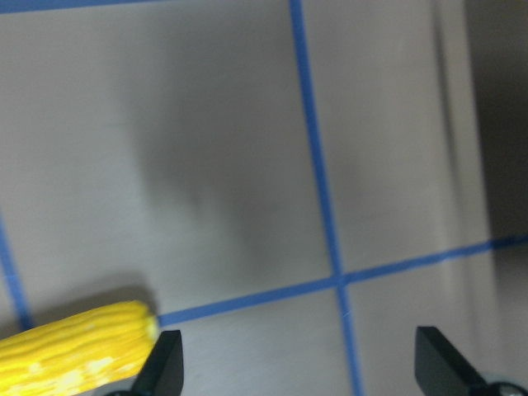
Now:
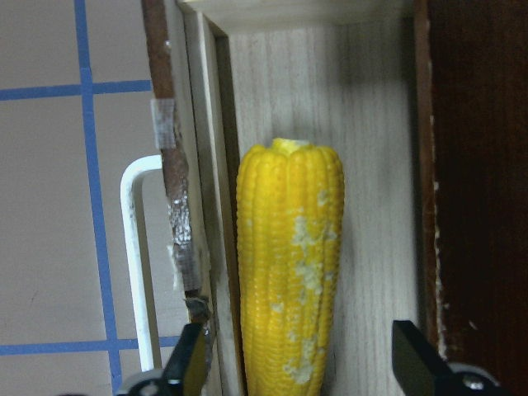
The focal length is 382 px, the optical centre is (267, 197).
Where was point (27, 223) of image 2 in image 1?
[233, 149]
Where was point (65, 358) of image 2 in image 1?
[286, 304]
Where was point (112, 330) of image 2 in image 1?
[336, 262]
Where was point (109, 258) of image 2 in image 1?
[329, 180]
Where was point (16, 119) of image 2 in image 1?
[210, 16]
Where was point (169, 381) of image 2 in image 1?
on the gripper
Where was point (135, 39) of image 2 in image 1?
out of view
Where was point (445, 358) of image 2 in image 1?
on the gripper
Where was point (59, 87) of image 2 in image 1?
out of view
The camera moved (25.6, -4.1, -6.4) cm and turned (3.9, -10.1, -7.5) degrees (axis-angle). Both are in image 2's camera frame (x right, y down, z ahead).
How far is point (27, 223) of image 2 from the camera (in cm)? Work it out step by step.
In image 1: (233, 149)
Lens distortion: small
Corrected for the turn = (233, 149) rotated by (-3.9, 10.1, 7.5) degrees = (305, 176)
Shift in x = 305 - 27 = 278 px
Pixels from centre = 305 - 267 = 38 px
Depth = (focal length · move right - pixels from centre · move ahead) / shift = (382 · 25.6 - 38 · (-6.4)) / 278 = (9779.2 - (-243.2)) / 278 = 10022.4 / 278 = 36.1 cm
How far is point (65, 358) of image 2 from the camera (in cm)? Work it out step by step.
In image 1: (286, 304)
Lens distortion: small
Corrected for the turn = (286, 304) rotated by (-3.9, 10.1, 7.5) degrees = (339, 341)
Shift in x = 339 - 65 = 274 px
Pixels from centre = 339 - 267 = 72 px
Depth = (focal length · move right - pixels from centre · move ahead) / shift = (382 · 25.6 - 72 · (-6.4)) / 274 = (9779.2 - (-460.8)) / 274 = 10240 / 274 = 37.4 cm
